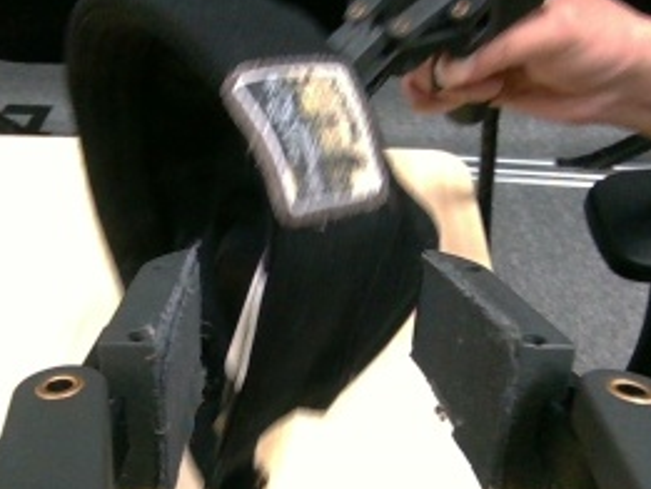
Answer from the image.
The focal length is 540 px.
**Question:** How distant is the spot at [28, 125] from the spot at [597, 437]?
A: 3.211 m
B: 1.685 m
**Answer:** B

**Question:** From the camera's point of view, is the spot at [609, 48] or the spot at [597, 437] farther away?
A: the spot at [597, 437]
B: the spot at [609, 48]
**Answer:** B

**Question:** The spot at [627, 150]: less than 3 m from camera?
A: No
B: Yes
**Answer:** B

